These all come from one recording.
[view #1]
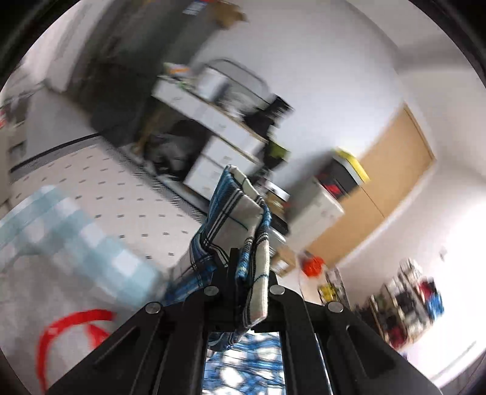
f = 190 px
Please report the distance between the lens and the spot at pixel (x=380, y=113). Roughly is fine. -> about 128cm
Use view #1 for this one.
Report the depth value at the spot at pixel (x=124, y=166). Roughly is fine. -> about 118cm
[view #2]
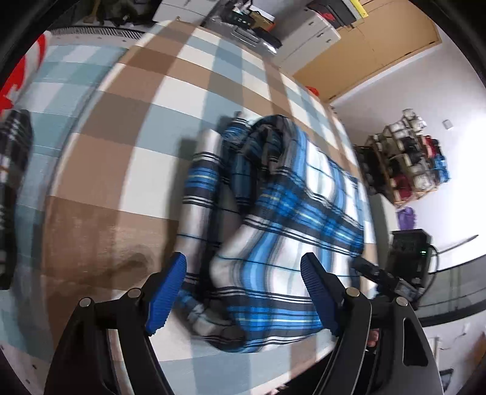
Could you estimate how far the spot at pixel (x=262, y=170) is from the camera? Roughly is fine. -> about 18cm
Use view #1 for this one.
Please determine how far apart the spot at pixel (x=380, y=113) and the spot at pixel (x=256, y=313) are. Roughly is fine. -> about 206cm
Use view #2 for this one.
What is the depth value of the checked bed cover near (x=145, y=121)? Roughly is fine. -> about 17cm
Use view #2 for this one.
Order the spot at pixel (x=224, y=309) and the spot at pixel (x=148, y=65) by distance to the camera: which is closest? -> the spot at pixel (x=224, y=309)
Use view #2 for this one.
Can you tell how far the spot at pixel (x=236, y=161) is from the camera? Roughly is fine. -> about 18cm
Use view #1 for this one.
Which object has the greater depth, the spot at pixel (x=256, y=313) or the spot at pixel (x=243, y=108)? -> the spot at pixel (x=243, y=108)
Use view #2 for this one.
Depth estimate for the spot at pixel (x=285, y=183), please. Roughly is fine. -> about 15cm
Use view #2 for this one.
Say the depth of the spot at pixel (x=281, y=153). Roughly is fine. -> about 17cm
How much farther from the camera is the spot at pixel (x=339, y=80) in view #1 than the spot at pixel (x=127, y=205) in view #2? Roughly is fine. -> 108cm
